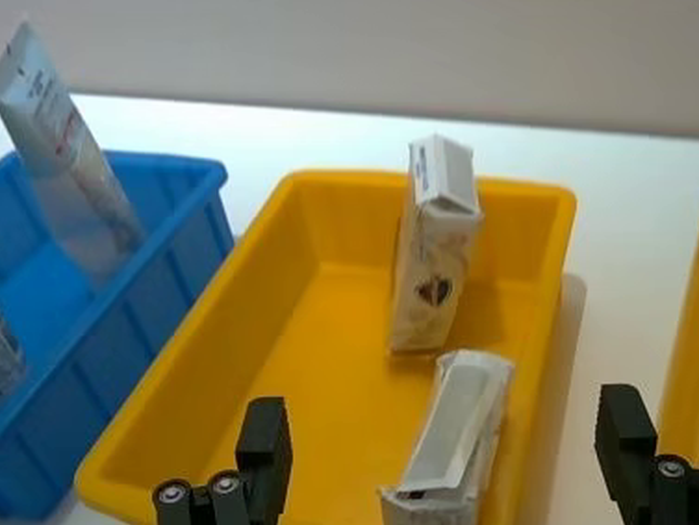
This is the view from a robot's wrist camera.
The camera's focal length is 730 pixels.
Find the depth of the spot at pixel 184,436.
36 centimetres
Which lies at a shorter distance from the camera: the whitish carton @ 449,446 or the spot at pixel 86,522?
the whitish carton @ 449,446
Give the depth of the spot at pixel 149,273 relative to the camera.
43 centimetres
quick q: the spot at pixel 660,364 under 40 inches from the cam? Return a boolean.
true
